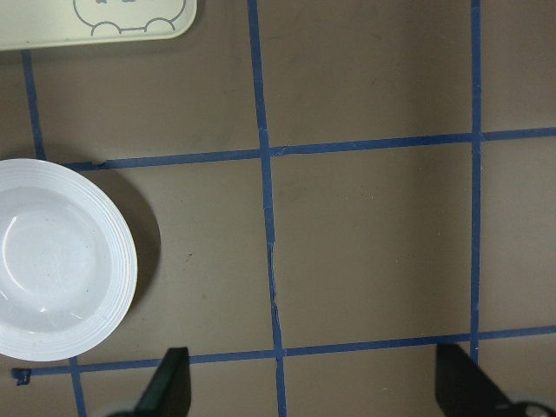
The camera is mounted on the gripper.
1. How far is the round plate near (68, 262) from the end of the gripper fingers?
391 mm
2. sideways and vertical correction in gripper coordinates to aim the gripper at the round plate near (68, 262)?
254 mm left, 31 mm down
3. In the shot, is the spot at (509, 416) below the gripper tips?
yes
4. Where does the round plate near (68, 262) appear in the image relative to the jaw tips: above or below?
above
